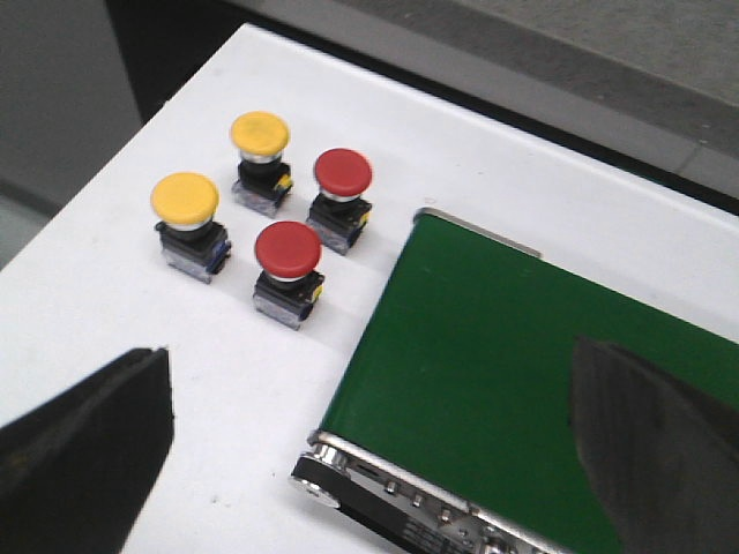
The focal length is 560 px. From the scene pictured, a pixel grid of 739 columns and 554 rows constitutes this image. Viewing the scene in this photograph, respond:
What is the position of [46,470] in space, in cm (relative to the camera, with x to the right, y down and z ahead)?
(-3.6, 2.5, 6.4)

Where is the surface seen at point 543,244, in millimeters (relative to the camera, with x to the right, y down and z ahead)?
(133, -6, 439)

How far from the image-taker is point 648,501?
7.8 cm

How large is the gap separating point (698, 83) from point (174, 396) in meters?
0.420

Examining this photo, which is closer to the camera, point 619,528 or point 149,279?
point 619,528

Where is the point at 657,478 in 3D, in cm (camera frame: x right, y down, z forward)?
(3.9, 3.0, 7.7)

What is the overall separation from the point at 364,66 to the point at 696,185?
30.9 cm

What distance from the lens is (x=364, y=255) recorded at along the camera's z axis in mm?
412

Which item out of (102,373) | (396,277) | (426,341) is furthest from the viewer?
(396,277)

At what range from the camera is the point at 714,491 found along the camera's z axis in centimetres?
6.6

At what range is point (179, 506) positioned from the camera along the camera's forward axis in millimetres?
312

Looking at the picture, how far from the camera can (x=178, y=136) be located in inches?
17.79

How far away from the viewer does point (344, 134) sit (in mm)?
475

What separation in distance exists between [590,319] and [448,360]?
91mm

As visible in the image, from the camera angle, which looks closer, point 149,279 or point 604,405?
point 604,405

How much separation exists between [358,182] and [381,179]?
0.334 ft

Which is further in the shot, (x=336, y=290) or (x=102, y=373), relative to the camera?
(x=336, y=290)

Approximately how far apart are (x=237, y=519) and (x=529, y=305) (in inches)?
7.96

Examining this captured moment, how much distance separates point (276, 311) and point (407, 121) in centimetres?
21.9

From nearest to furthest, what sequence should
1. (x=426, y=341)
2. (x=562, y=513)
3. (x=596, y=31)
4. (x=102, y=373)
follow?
1. (x=102, y=373)
2. (x=562, y=513)
3. (x=426, y=341)
4. (x=596, y=31)

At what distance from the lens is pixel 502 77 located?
479mm

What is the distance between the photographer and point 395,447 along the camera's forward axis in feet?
0.908

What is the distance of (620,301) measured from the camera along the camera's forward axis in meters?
0.338
